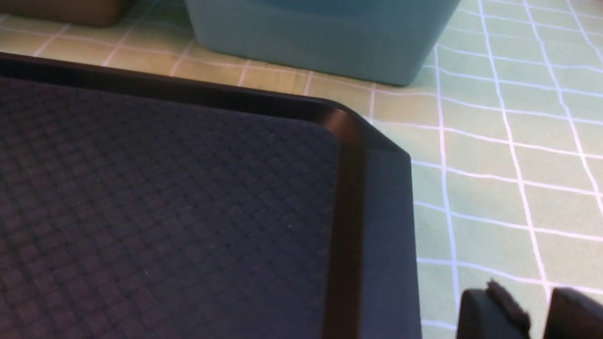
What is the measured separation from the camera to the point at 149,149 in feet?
1.008

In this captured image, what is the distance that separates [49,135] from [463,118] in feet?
0.849

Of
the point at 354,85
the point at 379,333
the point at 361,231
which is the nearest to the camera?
the point at 379,333

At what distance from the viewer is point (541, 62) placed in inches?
16.81

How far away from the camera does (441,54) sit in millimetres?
425

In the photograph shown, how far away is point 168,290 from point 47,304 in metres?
0.049

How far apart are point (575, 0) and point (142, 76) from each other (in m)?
0.420

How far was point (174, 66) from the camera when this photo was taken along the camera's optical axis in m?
0.381

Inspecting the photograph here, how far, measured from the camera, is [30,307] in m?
0.226

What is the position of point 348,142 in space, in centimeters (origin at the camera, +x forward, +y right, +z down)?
(32.3, 2.8, -1.6)

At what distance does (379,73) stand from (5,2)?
0.911 feet

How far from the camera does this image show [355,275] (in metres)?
0.240

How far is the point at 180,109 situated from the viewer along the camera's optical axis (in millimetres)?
336

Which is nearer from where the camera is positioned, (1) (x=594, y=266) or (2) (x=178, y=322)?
(2) (x=178, y=322)

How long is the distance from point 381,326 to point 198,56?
0.254 metres

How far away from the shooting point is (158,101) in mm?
340

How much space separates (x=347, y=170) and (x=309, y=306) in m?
0.093

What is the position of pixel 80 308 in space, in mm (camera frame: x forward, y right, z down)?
(228, -93, 59)

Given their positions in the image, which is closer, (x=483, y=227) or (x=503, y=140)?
(x=483, y=227)

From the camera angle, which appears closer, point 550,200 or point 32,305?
point 32,305

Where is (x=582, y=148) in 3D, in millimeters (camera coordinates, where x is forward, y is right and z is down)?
(347, 183, -14)

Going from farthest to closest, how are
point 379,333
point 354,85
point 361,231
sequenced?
point 354,85, point 361,231, point 379,333

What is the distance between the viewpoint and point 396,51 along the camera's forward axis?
359 mm
